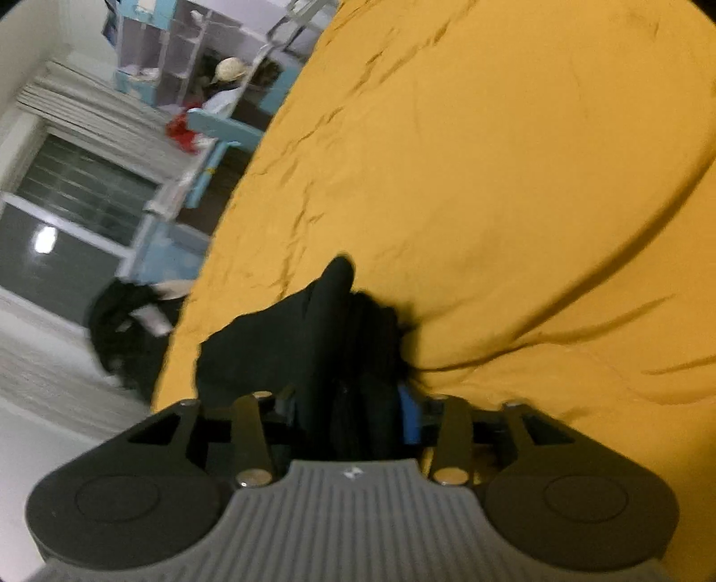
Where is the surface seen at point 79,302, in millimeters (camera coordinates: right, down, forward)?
(-2169, 17, 1991)

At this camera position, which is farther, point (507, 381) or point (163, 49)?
point (163, 49)

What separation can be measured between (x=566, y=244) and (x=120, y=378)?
2.35 meters

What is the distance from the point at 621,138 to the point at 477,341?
0.11 m

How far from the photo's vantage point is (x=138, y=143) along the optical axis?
2.05 metres

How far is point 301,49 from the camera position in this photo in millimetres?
1349

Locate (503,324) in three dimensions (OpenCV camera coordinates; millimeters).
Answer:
(59, 9, 123)

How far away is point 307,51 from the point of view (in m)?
1.35

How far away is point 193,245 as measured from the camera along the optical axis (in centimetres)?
216.1

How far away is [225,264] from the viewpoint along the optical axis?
0.51m

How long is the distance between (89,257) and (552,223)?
2.92 metres

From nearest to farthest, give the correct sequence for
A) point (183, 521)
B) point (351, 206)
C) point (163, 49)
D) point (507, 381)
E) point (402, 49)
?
1. point (183, 521)
2. point (507, 381)
3. point (351, 206)
4. point (402, 49)
5. point (163, 49)

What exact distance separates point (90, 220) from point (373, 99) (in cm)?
281.8

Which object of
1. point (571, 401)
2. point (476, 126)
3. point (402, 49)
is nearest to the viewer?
point (571, 401)

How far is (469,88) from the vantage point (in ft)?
0.65

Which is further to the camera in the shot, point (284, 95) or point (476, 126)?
point (284, 95)

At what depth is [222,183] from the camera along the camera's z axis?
95.13 inches

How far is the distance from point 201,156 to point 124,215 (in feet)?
3.25

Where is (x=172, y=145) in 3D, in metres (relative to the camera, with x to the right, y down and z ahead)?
(-1.466, -1.253, 2.210)

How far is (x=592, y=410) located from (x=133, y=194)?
121.33 inches

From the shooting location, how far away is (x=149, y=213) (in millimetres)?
2048

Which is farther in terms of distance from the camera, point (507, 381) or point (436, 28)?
point (436, 28)

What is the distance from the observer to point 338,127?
388 millimetres
